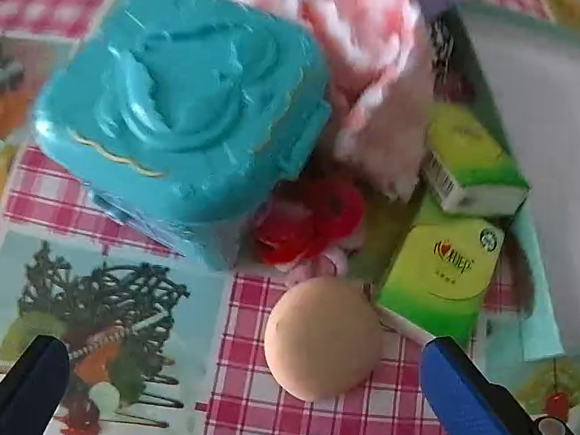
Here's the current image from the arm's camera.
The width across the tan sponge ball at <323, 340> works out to 0.052 metres.
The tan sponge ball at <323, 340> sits 0.165 metres from the camera.
